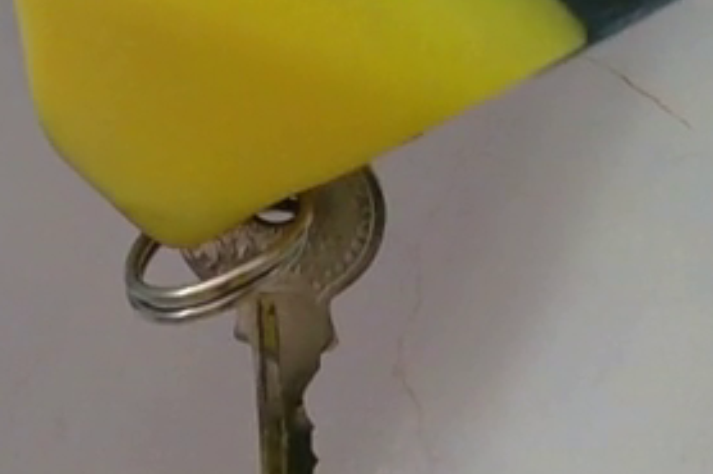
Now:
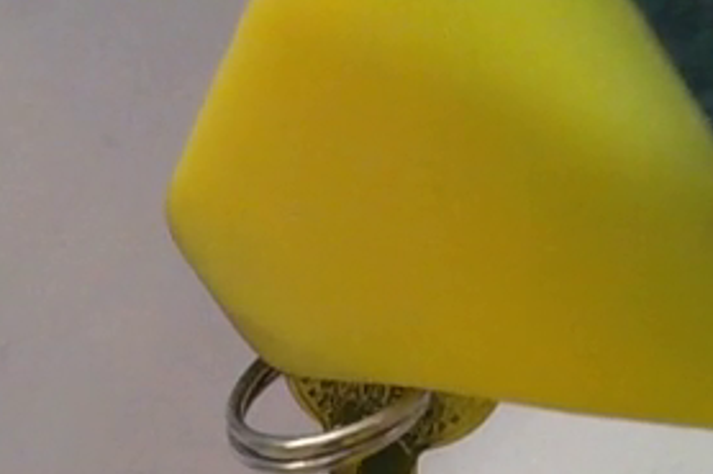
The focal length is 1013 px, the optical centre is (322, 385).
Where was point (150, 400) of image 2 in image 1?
[201, 441]
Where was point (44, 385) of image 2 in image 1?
[103, 442]
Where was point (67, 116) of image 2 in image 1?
hidden
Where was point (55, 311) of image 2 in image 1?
[102, 369]
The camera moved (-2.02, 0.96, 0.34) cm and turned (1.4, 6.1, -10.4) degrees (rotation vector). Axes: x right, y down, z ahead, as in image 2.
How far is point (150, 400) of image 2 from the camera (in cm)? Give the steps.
Match in image 1: (201, 441)
Lens distortion: small
Without the rotation = (201, 441) rotated by (-1.4, -6.1, 10.4) degrees = (79, 434)
Parallax in x = 79 − 150 = -71 px
Pixels from centre = 79 − 322 = -243 px
Depth = (focal length × move right − pixels from centre × move ahead) ÷ parallax = (1013 × (-2.02) − (-243) × 0.34) ÷ (-71) = (-2046.26 − (-82.62)) ÷ (-71) = -1963.64 ÷ (-71) = 27.7 cm
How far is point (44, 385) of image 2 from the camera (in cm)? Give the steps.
Match in image 1: (103, 442)
Lens distortion: small
Without the rotation = (103, 442) rotated by (-1.4, -6.1, 10.4) degrees = (-22, 417)
Parallax in x = -22 − 44 = -66 px
Pixels from centre = -22 − 322 = -344 px
Depth = (focal length × move right − pixels from centre × move ahead) ÷ parallax = (1013 × (-2.02) − (-344) × 0.34) ÷ (-66) = (-2046.26 − (-116.96)) ÷ (-66) = -1929.3 ÷ (-66) = 29.2 cm
